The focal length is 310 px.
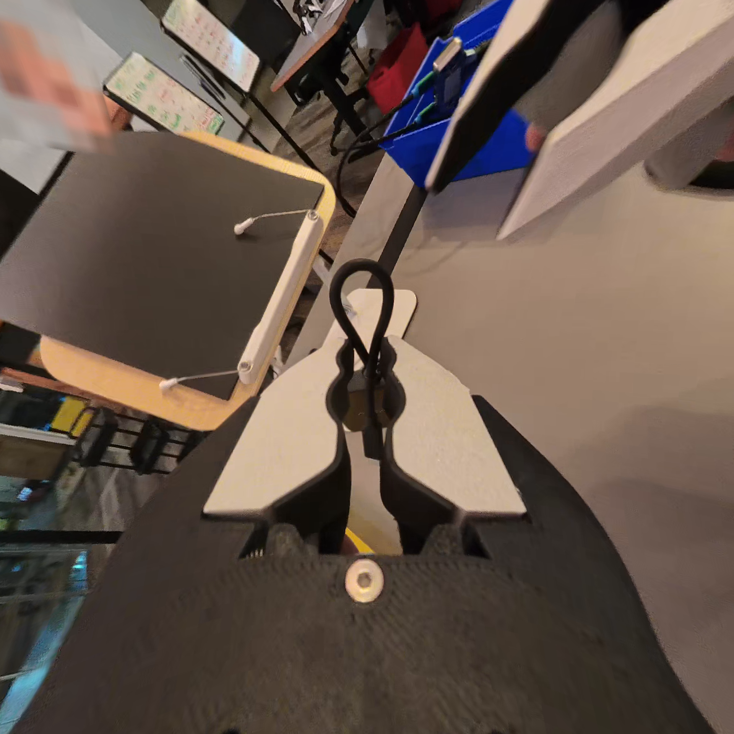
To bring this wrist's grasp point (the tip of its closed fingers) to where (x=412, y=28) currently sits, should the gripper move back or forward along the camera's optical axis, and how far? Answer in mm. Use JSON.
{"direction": "forward", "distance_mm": 2009}

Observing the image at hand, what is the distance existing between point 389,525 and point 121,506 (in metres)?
3.685

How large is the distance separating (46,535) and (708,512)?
74.89 inches

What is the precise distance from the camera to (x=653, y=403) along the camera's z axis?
0.791 feet

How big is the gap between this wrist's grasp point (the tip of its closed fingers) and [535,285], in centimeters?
28.4

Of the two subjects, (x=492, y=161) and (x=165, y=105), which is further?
(x=165, y=105)

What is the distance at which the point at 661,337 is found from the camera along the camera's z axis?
0.832ft

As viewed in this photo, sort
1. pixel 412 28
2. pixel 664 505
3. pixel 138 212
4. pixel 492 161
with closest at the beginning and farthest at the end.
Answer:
pixel 664 505, pixel 138 212, pixel 492 161, pixel 412 28

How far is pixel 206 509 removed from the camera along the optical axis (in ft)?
0.207

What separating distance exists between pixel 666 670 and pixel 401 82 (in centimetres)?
293.6

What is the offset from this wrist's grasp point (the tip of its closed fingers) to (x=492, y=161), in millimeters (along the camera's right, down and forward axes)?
(174, -274, 283)

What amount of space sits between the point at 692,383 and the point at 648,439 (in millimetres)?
53

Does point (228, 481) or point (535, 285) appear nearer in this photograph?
point (228, 481)

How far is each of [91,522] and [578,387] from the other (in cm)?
466.3

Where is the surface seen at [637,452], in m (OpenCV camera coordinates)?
(0.208, 0.065, 0.236)

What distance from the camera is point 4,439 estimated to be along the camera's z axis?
13.349ft

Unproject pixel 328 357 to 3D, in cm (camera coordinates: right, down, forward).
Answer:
(-1.4, -0.4, 11.1)

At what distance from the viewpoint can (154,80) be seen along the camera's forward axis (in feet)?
3.678

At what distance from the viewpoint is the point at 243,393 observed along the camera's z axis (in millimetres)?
330

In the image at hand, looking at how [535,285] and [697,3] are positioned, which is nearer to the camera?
[697,3]

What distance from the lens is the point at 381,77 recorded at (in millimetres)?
2172

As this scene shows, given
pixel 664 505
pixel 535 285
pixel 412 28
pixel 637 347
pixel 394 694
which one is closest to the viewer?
pixel 394 694

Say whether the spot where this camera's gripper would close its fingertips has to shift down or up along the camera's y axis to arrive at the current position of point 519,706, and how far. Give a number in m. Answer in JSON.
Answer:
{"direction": "down", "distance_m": 0.052}

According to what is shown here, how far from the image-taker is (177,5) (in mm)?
1166

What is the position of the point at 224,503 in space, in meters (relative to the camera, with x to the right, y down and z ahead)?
(-0.030, 0.028, 0.064)

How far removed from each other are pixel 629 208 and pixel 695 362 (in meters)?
0.173

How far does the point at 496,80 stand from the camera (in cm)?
10.4
